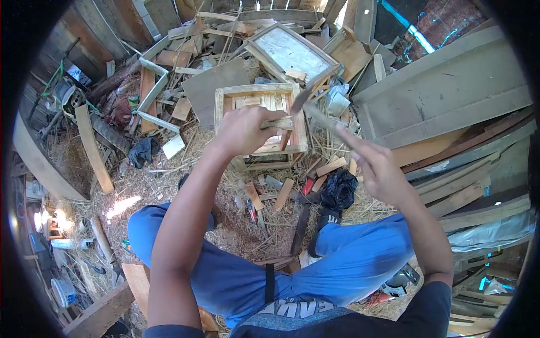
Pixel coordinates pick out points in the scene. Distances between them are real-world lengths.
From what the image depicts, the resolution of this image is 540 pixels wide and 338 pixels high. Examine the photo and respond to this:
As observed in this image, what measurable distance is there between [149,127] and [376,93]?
121.7 cm

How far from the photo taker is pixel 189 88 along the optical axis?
0.637 meters

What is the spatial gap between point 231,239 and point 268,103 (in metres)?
0.602

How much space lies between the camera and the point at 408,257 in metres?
0.320

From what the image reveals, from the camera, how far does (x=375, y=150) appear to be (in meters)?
0.236

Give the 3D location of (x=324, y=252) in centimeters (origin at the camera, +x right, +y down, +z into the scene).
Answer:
(19.4, 31.4, 62.8)

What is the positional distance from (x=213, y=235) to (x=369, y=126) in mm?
947

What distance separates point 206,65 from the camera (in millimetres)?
825

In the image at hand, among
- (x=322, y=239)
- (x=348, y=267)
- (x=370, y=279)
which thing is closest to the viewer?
(x=370, y=279)

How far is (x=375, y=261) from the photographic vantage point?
0.366 meters

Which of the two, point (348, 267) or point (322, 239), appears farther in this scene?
point (322, 239)

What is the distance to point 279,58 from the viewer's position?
2.007ft

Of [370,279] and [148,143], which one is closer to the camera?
[370,279]

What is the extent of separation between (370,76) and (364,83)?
6.1 cm

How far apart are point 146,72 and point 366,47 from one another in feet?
4.094

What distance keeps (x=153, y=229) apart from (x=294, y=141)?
0.462m

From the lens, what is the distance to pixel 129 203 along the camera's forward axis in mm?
699

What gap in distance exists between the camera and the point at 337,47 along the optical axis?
2.436 ft

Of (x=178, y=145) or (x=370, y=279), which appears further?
(x=178, y=145)

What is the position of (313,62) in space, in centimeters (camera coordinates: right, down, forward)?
(14.9, -45.3, 59.1)

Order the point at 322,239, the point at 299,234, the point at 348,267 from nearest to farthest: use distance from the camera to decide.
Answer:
the point at 348,267, the point at 322,239, the point at 299,234

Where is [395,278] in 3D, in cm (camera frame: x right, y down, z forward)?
(58.5, 51.1, 58.3)

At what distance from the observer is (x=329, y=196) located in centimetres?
67.4
